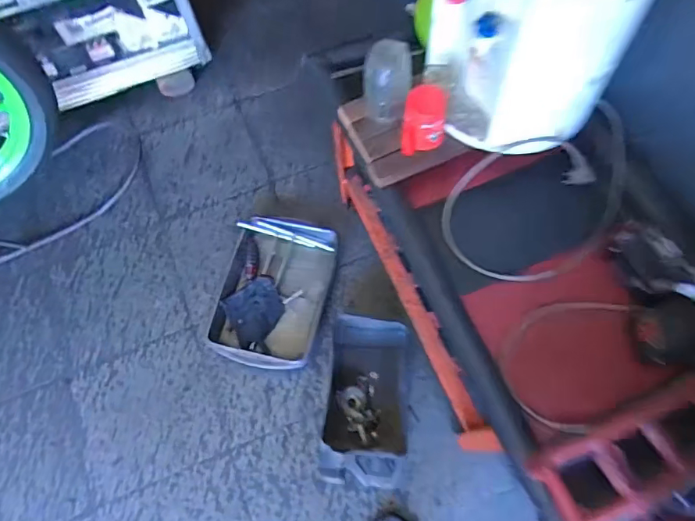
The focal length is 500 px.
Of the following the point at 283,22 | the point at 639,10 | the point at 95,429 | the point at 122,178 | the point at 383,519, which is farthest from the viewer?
the point at 283,22

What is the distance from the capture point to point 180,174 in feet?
4.421

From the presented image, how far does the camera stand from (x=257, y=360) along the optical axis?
3.722ft

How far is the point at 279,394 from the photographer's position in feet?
3.611

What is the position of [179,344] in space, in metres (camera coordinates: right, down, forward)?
(-0.390, 0.196, 1.163)

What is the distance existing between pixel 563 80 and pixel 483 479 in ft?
2.492

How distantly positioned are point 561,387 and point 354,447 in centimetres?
44.6

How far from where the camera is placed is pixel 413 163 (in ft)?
2.849

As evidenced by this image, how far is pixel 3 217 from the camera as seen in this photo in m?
1.248

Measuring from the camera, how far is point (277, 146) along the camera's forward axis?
1359 mm

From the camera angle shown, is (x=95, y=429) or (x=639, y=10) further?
(x=95, y=429)

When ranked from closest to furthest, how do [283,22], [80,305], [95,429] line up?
1. [95,429]
2. [80,305]
3. [283,22]

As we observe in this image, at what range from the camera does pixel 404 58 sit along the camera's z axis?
2.669ft

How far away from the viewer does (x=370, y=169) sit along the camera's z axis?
0.864 m

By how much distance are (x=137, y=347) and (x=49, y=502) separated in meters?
0.350

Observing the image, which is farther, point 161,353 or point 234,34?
point 234,34

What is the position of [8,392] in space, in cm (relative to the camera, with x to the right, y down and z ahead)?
(-77.3, 30.1, 114.8)

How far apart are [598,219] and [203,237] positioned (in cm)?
90.2

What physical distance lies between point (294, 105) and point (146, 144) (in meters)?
0.419

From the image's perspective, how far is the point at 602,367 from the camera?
75.3 cm

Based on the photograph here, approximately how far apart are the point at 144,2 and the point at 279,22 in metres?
0.404

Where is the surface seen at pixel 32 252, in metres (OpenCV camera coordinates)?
(-0.788, -0.019, 1.265)

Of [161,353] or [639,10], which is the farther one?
[161,353]
